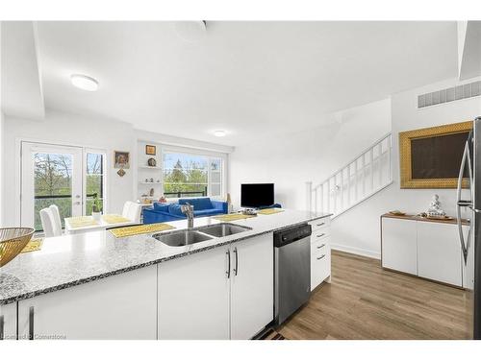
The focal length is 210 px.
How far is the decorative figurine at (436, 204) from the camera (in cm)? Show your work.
Edges: (436, 194), (436, 217)
Real span ≈ 31.1 cm
Span in the image = 217 - 194 = 23 px
Depth = focal length × real span / span in the image = 210 × 31.1 / 23 = 284.0 cm
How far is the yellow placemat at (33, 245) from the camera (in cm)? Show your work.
Edges: (21, 252), (42, 238)
Real span ≈ 14.8 cm
Span in the image = √((42 - 21)² + (252 - 238)²) = 25 px
Depth = focal length × real span / span in the image = 210 × 14.8 / 25 = 124.3 cm
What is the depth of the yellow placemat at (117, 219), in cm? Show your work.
Edges: (103, 220), (128, 219)
Real span ≈ 34.4 cm
Span in the image = √((128 - 103)² + (220 - 219)²) = 25 px
Depth = focal length × real span / span in the image = 210 × 34.4 / 25 = 289.0 cm
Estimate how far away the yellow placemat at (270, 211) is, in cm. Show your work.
Edges: (258, 211), (283, 211)
Real span ≈ 33.9 cm
Span in the image = 283 - 258 = 25 px
Depth = focal length × real span / span in the image = 210 × 33.9 / 25 = 284.8 cm
